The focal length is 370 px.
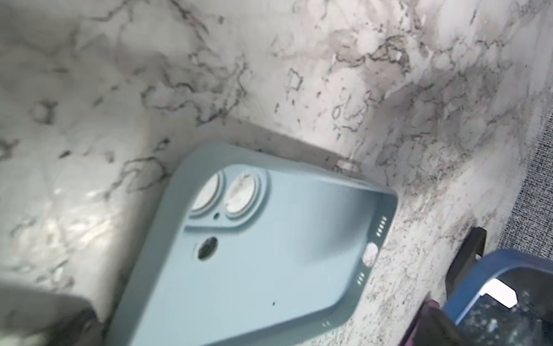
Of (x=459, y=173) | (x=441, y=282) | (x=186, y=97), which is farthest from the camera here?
(x=441, y=282)

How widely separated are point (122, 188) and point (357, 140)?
0.11 m

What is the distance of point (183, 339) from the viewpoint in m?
0.13

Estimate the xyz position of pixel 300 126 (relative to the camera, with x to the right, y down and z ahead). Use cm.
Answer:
(0.9, -1.6, 13.4)

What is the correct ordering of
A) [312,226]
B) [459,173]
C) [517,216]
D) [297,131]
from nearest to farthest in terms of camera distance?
[297,131], [312,226], [459,173], [517,216]

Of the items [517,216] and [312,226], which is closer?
[312,226]

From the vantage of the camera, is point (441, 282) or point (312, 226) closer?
point (312, 226)

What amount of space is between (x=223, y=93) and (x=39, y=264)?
58 mm

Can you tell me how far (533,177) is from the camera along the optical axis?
720mm

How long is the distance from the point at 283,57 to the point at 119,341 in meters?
0.09

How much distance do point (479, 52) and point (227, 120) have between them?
0.22 metres

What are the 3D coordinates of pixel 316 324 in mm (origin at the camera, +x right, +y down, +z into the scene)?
(19, 69, 198)

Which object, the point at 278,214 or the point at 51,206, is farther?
the point at 278,214

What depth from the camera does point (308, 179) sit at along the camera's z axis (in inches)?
5.68

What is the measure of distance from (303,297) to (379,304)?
0.12 metres

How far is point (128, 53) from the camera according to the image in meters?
0.08

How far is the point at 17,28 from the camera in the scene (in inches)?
2.37

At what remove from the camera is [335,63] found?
135 millimetres

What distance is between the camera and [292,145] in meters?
0.13

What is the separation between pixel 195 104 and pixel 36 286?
5.3cm

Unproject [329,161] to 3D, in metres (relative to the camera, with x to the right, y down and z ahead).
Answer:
(0.022, -0.005, 0.158)

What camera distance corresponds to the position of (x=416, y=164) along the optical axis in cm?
23.8

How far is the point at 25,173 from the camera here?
2.81 inches
